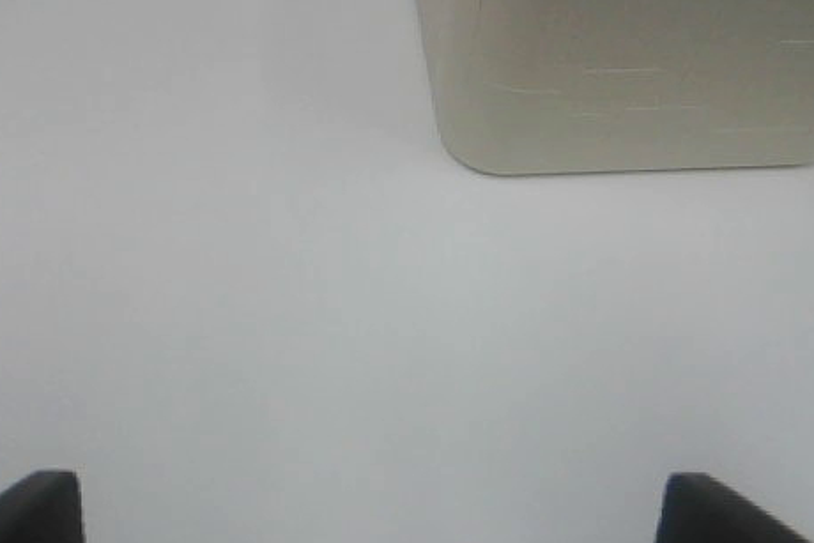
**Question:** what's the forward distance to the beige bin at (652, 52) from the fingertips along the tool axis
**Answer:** Around 28.3 centimetres.

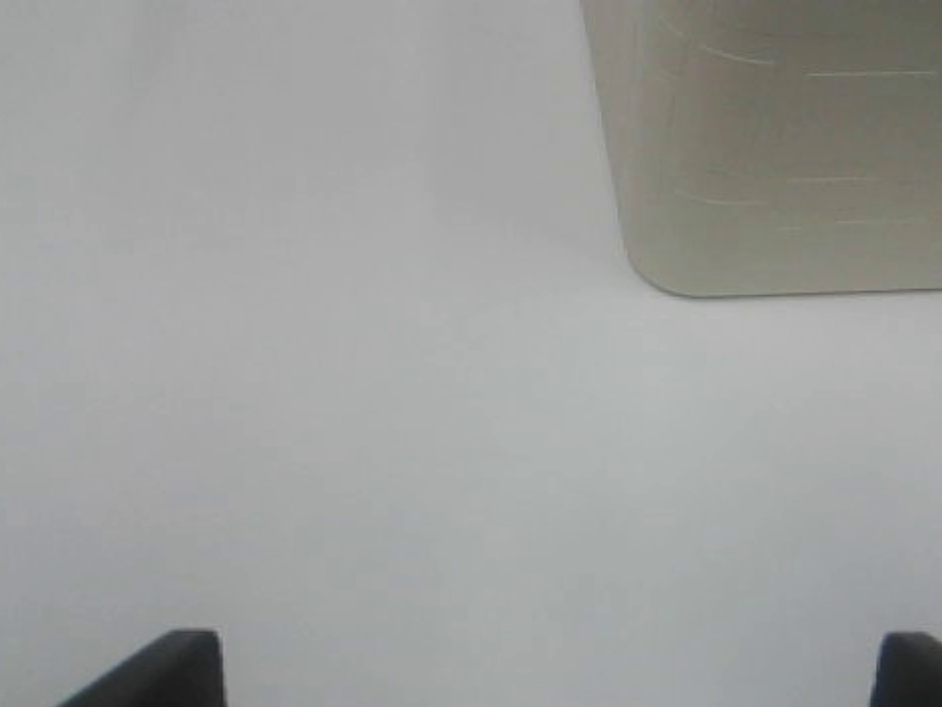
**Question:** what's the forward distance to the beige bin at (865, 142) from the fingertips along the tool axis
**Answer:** Around 27.7 centimetres.

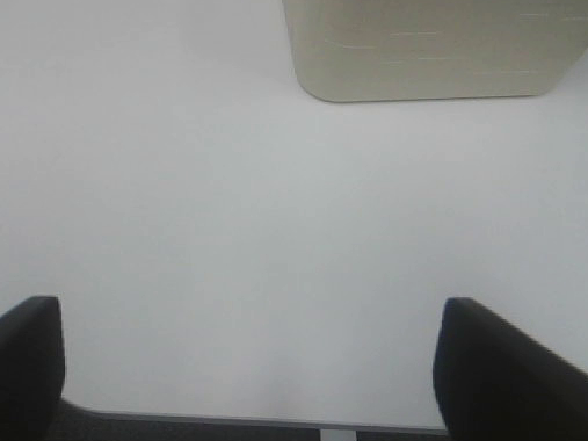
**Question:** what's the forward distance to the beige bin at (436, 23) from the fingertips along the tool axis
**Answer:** Around 28.4 centimetres.

